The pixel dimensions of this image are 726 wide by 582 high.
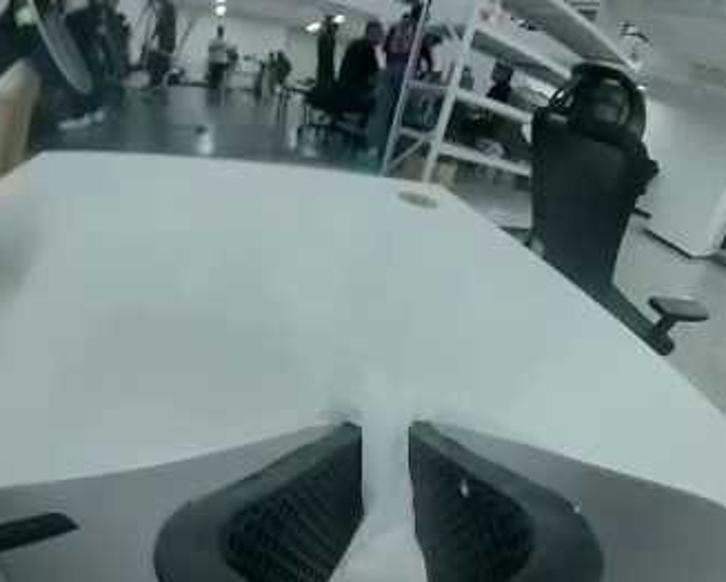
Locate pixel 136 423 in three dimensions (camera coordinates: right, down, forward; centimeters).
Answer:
(-9.2, 5.5, 12.0)

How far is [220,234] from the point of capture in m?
0.257

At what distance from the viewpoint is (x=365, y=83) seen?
294.0 centimetres

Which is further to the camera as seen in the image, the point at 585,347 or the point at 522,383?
the point at 585,347

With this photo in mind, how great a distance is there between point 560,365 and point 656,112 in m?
6.784

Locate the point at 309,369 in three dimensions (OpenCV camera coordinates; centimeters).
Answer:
(-2.6, 3.9, 16.5)

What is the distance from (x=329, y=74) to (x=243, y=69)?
6.004ft

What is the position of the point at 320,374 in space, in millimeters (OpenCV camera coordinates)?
(-21, 41, 164)

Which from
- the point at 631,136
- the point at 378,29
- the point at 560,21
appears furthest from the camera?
the point at 378,29

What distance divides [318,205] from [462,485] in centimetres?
31.5

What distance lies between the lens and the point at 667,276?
123.96 inches

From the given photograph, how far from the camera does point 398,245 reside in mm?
307

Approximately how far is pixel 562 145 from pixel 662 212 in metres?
5.854

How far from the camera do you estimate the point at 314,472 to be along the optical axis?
85mm

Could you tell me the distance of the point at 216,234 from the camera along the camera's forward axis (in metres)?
0.255

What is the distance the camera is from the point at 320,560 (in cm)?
8.7

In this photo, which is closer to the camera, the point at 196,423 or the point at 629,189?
the point at 196,423

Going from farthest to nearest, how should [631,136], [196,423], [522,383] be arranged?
[631,136] → [522,383] → [196,423]

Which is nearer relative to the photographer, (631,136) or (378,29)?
(631,136)

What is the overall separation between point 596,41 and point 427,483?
338.8 cm

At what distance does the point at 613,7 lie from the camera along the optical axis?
2199 mm

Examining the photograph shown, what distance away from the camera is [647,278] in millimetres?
2868

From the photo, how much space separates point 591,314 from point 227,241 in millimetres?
320
